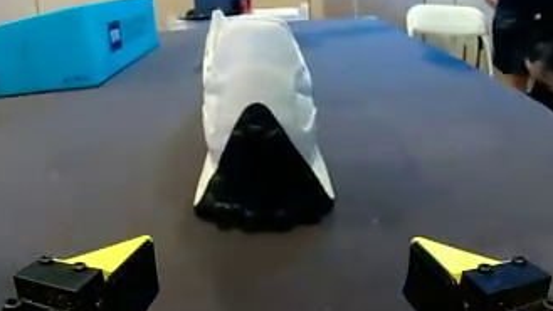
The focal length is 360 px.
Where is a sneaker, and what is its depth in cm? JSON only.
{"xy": [256, 120], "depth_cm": 18.4}
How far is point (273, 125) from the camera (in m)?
0.184
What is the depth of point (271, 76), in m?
0.186
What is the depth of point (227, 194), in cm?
20.8
